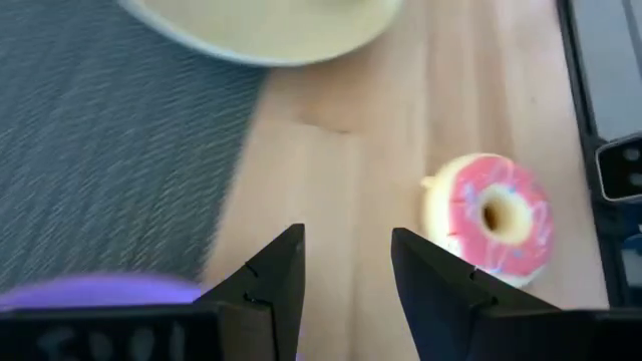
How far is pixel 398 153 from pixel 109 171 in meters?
0.189

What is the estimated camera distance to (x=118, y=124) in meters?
0.185

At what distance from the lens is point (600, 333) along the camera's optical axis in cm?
3.8

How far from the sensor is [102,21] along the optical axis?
201 millimetres

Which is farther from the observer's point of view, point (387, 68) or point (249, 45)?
point (387, 68)

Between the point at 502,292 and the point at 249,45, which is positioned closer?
the point at 502,292

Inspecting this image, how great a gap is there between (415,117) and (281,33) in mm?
124

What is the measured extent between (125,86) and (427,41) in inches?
9.95

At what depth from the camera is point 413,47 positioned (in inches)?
11.52

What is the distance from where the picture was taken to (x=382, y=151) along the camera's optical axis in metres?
0.244

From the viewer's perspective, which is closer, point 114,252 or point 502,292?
point 502,292

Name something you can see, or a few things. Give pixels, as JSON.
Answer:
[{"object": "pink donut", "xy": [493, 217]}]

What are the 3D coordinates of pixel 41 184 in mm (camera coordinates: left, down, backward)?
(144, 0, -164)

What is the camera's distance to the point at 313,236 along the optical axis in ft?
0.671

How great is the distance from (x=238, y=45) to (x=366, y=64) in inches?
4.49

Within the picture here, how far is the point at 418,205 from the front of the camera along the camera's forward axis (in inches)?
9.35

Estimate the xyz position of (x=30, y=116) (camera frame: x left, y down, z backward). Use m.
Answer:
(0.157, -0.036, -0.172)

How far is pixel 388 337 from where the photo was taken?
0.199m
